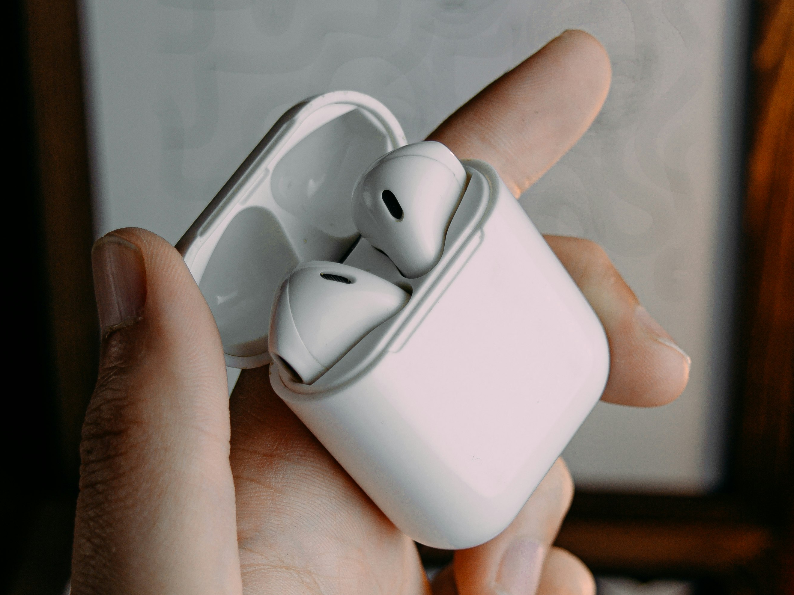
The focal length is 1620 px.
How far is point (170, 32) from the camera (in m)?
0.316
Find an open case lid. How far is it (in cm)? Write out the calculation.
Position in the image: (286, 212)
Edge pixels: (218, 324), (365, 93)
Apparent span = sqrt((365 - 218)^2 + (324 - 93)^2) = 274 px
Physical span ≈ 4.0 cm
Distance from the camera = focal length * physical span / apparent span = 1620 * 4.0 / 274 = 23.6 cm
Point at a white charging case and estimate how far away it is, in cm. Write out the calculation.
Position in the image: (426, 361)
Edge pixels: (254, 153), (541, 476)
Apparent span = sqrt((541 - 254)^2 + (476 - 153)^2) = 432 px
Physical span ≈ 5.9 cm
Distance from the camera = focal length * physical span / apparent span = 1620 * 5.9 / 432 = 22.1 cm
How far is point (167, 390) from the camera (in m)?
0.198
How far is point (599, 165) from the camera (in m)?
0.317
